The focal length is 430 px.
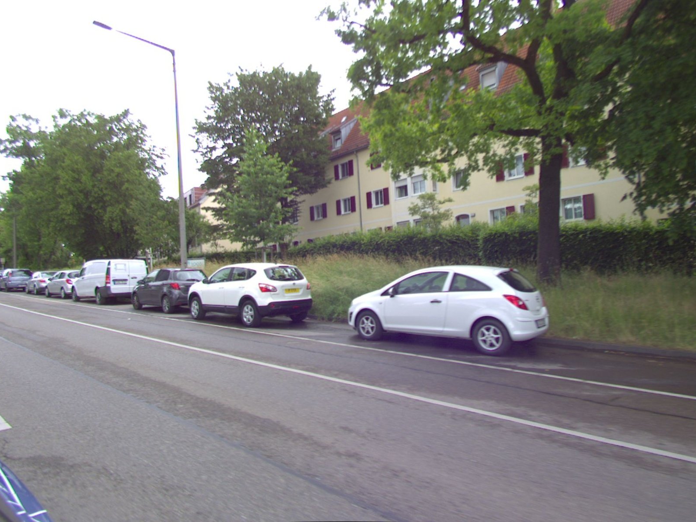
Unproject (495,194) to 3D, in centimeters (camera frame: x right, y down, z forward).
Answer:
(890, -392, 2625)

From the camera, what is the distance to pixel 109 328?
37.7 ft

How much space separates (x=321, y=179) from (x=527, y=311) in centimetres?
2709

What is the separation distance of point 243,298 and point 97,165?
27003 millimetres

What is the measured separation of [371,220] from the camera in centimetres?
3377

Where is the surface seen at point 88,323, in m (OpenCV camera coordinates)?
(-7.53, 1.78, 12.60)

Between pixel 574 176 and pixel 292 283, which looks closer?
pixel 292 283

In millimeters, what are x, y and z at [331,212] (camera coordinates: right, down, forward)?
(-1433, -4089, 37240)

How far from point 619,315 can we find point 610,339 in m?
0.88

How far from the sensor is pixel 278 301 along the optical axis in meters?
10.6

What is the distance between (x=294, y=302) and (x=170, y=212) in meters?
25.8

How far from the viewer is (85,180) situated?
30832mm

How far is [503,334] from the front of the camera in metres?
6.97

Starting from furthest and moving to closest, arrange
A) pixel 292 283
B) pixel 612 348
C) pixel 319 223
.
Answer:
pixel 319 223
pixel 292 283
pixel 612 348

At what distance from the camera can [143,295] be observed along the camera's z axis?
1531 centimetres

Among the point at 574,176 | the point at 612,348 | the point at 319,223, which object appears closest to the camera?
the point at 612,348

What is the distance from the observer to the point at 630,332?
7.68 metres

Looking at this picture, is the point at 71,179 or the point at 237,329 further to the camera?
the point at 71,179

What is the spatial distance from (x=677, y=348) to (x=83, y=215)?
1388 inches

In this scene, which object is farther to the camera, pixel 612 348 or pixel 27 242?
pixel 27 242

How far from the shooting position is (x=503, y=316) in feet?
22.8

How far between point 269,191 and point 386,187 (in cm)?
1442

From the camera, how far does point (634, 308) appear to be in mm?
8549
